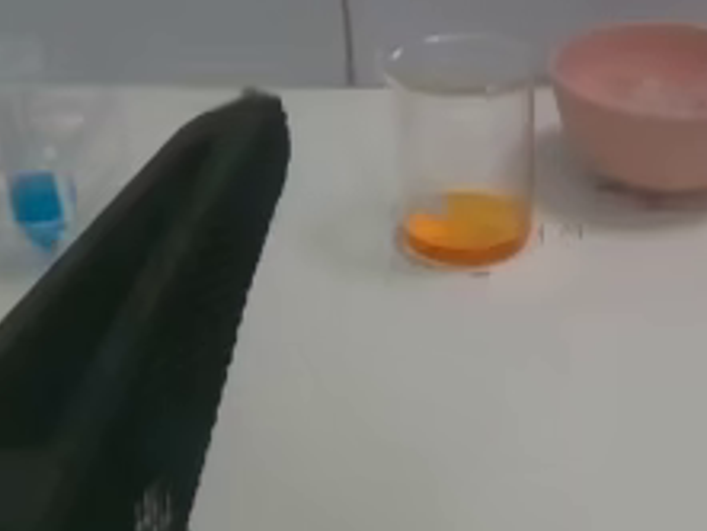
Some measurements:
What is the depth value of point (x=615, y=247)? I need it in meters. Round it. 0.57 m
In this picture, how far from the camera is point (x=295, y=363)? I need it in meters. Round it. 0.51 m
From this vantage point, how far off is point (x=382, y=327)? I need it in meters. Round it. 0.53 m
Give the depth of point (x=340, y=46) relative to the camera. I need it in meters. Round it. 0.77 m
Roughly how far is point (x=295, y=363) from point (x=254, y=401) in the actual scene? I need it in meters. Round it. 0.03 m
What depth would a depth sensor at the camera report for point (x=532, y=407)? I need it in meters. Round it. 0.47 m
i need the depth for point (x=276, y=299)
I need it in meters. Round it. 0.56 m
